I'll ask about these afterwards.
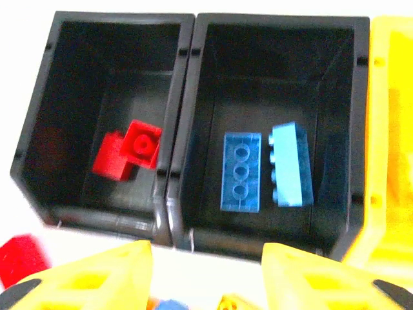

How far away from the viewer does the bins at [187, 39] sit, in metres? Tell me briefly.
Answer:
0.185 metres, roughly.
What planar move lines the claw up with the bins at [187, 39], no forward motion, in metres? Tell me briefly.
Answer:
0.016 metres left and 0.073 metres up, roughly.
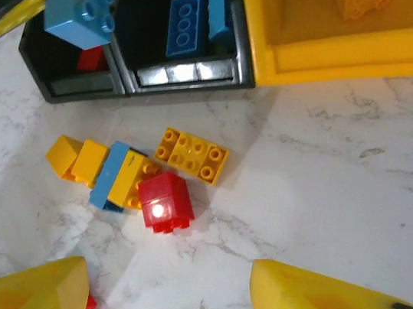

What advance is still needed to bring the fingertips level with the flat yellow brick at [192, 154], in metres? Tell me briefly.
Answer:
Looks like 0.162 metres.
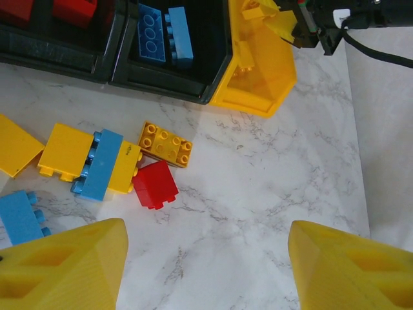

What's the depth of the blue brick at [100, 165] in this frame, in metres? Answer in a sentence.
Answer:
The camera is 0.223 metres from the blue brick at [100, 165].
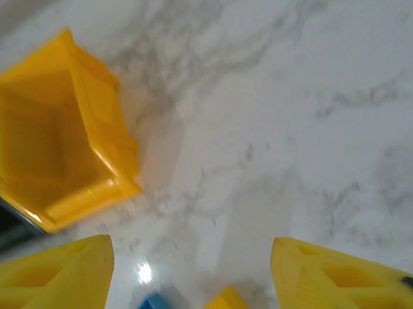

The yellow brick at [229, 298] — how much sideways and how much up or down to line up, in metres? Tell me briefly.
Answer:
About 0.030 metres right and 0.134 metres down.
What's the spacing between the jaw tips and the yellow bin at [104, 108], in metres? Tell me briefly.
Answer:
Looks like 0.220 metres.
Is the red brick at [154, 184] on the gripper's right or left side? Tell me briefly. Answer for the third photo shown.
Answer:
Looks like left.
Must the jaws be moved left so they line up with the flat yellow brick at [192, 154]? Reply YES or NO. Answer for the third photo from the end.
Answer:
NO
